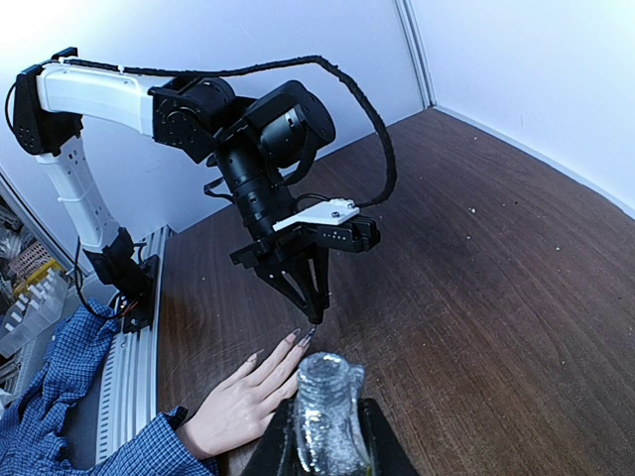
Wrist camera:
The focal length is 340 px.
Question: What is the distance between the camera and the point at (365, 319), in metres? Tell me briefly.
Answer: The estimated depth of the point at (365, 319) from the camera is 0.391 m.

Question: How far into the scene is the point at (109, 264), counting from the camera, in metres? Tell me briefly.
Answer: The point at (109, 264) appears at a camera distance of 0.489 m.

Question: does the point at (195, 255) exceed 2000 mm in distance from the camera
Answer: Nope

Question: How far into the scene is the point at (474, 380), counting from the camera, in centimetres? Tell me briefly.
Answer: The point at (474, 380) sits 28.9 cm from the camera.

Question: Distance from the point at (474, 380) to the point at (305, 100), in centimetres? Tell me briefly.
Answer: The distance of the point at (305, 100) from the point at (474, 380) is about 31.2 cm.

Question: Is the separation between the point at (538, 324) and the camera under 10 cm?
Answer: Nope

